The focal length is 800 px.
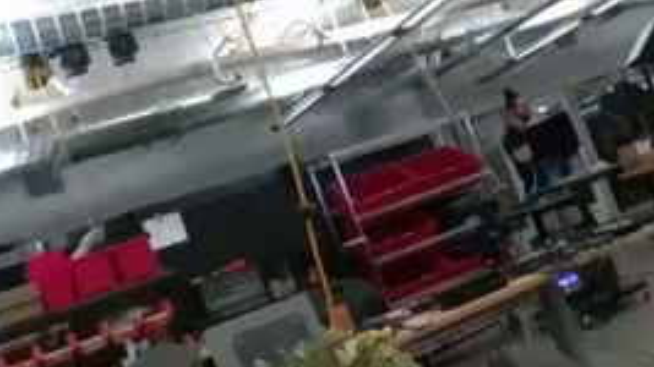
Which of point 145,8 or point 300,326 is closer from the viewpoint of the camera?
point 300,326

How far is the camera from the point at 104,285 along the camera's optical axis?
204.1cm

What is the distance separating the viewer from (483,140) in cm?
503.0

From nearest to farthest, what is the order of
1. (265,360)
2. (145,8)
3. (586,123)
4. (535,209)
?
(265,360)
(145,8)
(535,209)
(586,123)

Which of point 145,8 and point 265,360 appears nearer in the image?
point 265,360

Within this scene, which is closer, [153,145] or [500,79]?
[153,145]

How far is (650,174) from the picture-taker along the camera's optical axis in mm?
5078

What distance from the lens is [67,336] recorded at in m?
2.051

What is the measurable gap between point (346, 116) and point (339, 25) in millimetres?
558

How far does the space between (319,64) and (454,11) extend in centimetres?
96.1

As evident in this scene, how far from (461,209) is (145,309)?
9.032 feet

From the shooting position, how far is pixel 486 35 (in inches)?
204.08

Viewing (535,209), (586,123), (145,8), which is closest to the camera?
(145,8)

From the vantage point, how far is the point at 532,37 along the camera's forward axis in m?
5.268

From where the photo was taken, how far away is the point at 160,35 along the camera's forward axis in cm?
465.6

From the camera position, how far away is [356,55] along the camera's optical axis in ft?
16.314

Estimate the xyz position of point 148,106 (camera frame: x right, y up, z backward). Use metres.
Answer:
(-1.048, 0.448, -4.583)

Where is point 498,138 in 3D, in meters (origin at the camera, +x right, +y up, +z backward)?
(1.054, 0.277, -5.027)

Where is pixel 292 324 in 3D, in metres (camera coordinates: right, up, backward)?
(-0.107, -0.425, -2.372)

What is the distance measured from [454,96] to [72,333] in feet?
11.864

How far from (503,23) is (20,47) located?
2.988 metres

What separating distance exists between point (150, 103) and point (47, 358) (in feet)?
8.937

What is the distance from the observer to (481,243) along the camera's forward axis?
4338 millimetres
